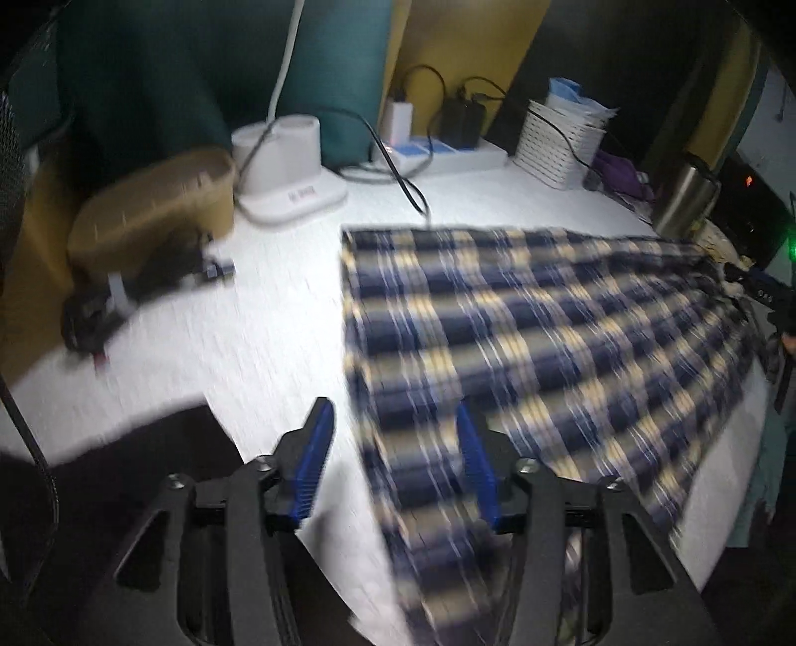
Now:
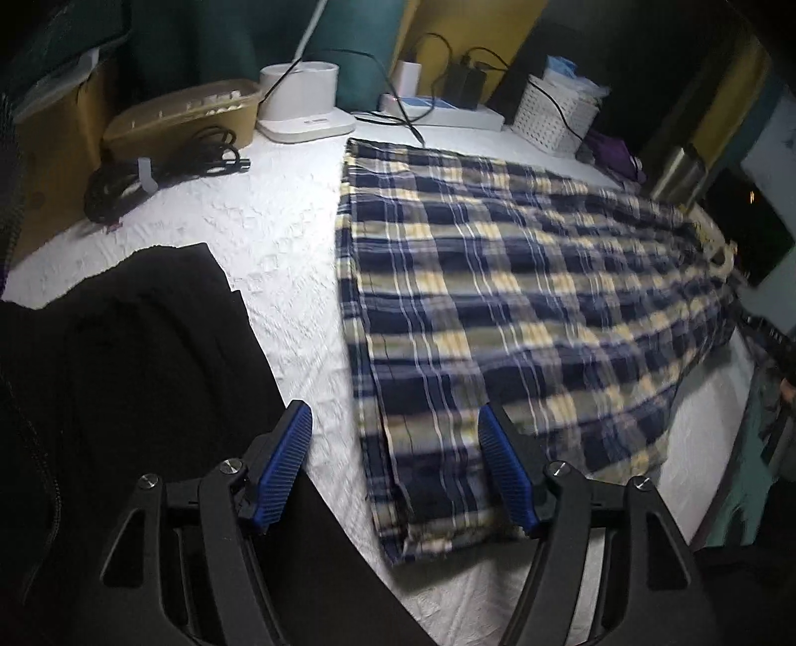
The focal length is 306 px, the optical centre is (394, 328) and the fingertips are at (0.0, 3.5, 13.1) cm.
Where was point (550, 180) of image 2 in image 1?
[572, 245]
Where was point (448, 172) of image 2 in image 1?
[463, 258]
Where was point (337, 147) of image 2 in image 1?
[330, 230]
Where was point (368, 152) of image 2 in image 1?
[368, 244]
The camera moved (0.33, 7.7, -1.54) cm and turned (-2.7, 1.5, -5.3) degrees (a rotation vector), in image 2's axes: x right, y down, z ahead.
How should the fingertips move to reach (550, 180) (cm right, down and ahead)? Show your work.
Match in image 1: (572, 245)
Lens distortion: too large to triangulate
Estimated depth ≈ 24.9 cm
Right of the camera ≈ 15.5 cm
Down from the camera ≈ -14.7 cm
From the fingertips = (right, down, depth) − fingertips = (15.5, -14.7, 24.9) − (0.0, 3.5, 13.1) = (15.5, -18.2, 11.8) cm
If I closed now, would that point be between the fingertips? no
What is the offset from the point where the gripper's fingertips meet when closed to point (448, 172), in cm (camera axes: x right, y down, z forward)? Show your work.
Match in image 1: (463, 258)
Lens distortion: too large to triangulate
Estimated depth ≈ 24.1 cm
Right of the camera ≈ 4.8 cm
Down from the camera ≈ -13.7 cm
From the fingertips = (right, down, depth) − fingertips = (4.8, -13.7, 24.1) − (0.0, 3.5, 13.1) = (4.8, -17.2, 11.0) cm
If I closed now, would that point be between the fingertips? no
